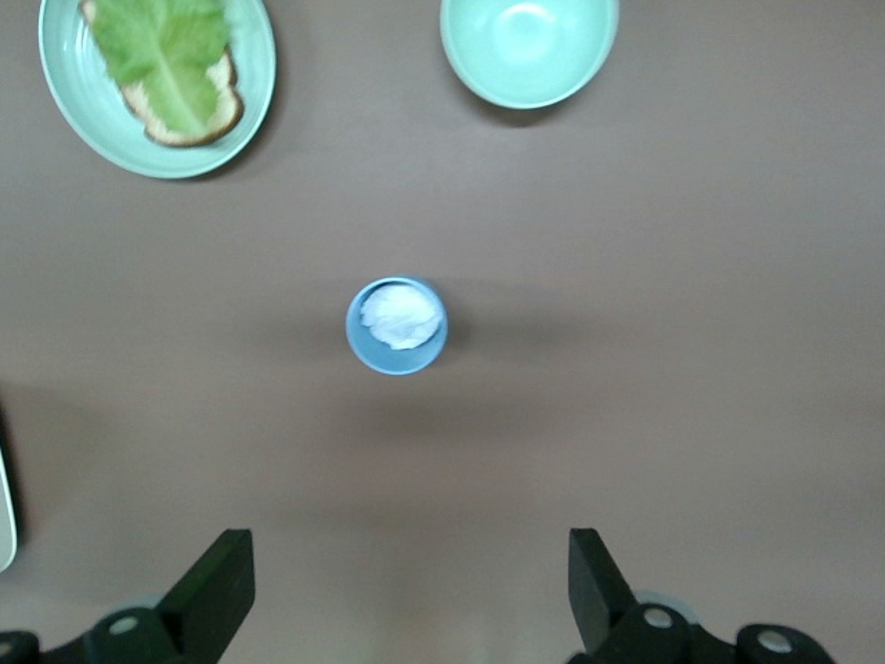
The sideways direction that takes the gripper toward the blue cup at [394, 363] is left.
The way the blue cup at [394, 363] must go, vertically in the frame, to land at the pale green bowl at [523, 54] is up.
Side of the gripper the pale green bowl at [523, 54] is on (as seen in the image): right
